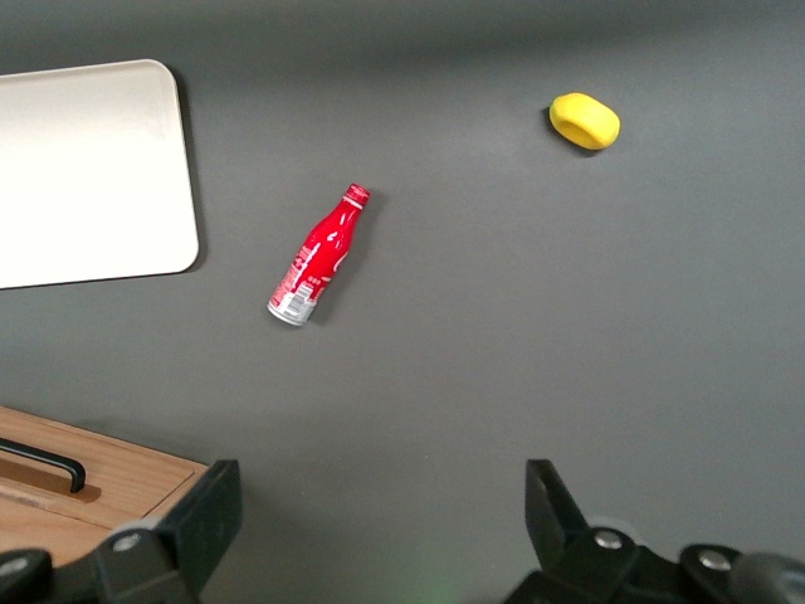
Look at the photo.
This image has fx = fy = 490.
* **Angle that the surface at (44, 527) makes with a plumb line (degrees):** 44
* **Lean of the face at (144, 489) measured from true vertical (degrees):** 0
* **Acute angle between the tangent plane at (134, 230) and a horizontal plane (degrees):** 0
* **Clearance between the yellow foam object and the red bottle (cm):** 23.2
